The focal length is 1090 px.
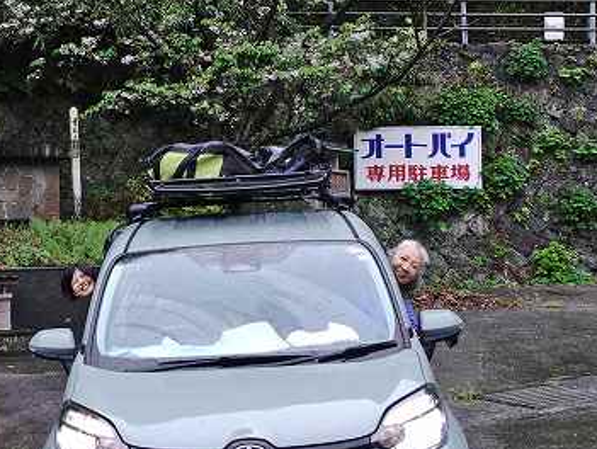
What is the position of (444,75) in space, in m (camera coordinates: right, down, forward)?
(2.66, -2.74, 20.38)

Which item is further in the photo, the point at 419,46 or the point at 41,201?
the point at 419,46

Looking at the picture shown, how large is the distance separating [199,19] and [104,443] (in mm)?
13572

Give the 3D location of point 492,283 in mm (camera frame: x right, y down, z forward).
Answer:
(3225, 980, 18864)

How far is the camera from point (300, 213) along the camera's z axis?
515 centimetres

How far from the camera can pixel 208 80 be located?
15969 mm

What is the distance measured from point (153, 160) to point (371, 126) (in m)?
14.2

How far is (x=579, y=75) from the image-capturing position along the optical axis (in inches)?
820

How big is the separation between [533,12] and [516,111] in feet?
12.1

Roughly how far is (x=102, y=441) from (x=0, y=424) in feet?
14.2

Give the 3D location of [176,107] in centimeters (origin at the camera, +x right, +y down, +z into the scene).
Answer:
(-203, -194, 1794)

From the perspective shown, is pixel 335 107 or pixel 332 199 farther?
pixel 335 107

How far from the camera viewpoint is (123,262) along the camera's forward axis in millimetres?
4780

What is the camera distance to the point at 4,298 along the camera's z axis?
1081 centimetres

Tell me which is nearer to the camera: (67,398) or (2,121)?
(67,398)

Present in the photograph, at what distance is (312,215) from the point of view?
513 centimetres

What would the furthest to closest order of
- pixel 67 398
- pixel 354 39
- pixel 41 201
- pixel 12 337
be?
1. pixel 354 39
2. pixel 41 201
3. pixel 12 337
4. pixel 67 398

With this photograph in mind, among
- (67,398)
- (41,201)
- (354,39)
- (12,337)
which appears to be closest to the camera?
(67,398)

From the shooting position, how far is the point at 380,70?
60.2 ft

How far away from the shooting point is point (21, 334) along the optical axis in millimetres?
11006

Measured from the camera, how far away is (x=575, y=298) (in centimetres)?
1661

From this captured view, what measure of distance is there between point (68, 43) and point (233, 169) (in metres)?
12.1

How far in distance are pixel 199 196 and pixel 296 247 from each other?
0.51 m
